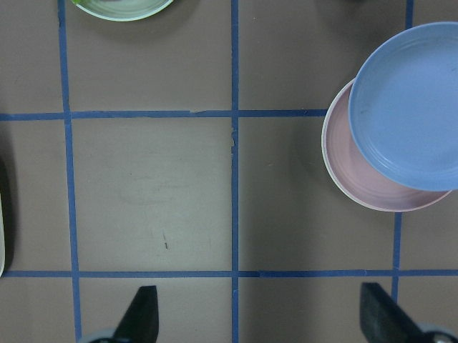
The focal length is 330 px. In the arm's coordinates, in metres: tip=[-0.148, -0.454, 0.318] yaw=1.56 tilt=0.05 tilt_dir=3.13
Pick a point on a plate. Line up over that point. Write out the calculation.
Plate: pixel (403, 107)
Spot straight below the gripper: (241, 198)
Offset right in the picture ~ 0.218 m
Offset up in the picture ~ 0.122 m
Picture right, in the arm's axes = (cos(yaw), sin(yaw)) = (cos(1.56), sin(1.56)) = (0.011, 1.000)
Picture up, in the arm's axes = (-sin(yaw), cos(yaw)) = (-1.000, 0.011)
Move = offset right * picture right + offset up * picture up = 0.218 * (0.011, 1.000) + 0.122 * (-1.000, 0.011) = (-0.120, 0.219) m
New position = tip + move = (-0.148, -0.454) + (-0.120, 0.219) = (-0.268, -0.235) m
Length of the move = sqrt((-0.120)**2 + 0.219**2) = 0.250 m
Lined up to begin with (within 0.02 m)? 0.250 >= 0.02, so no
